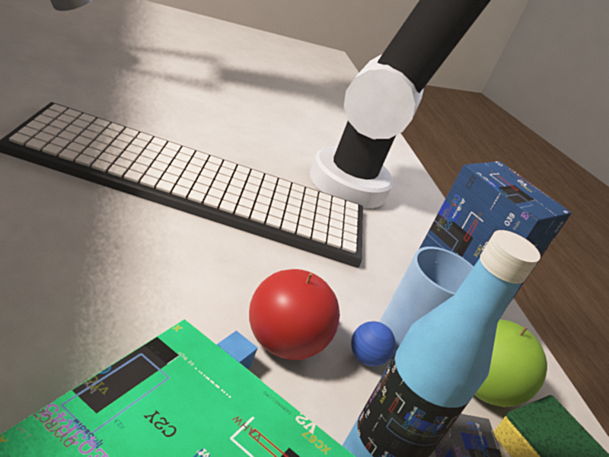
**Find the distance between the ball at (x=373, y=343) and the camera. Reply in plain English.**
It's about 53.6 centimetres away.

**What's the distance from my viewpoint to the spot at (x=108, y=130)? Reply in plain English.**
Depth: 73.1 centimetres.

**In this picture, how far from the camera is the keyboard at (x=189, y=181)? Reply in plain English.**
Close to 69.5 centimetres.

**Hey, which is nearer the camera, the bottle at (x=442, y=358) or the spot at (x=199, y=130)? Reply in plain English.**
The bottle at (x=442, y=358), it seems.

**Find the depth of the spot at (x=470, y=91). Reply in plain English.**
Maybe 430.8 centimetres.

**camera to the spot at (x=12, y=349) distance pls
Reply in plain English.**
Maybe 45.3 centimetres.

**depth from camera for the spot at (x=398, y=37)
Reply in plain English.**
That's 71.4 centimetres.

**Roughly how far is the spot at (x=159, y=347) from the ball at (x=373, y=343) in the actual scene? Reply in plain English.**
Best guess: 20.7 centimetres.

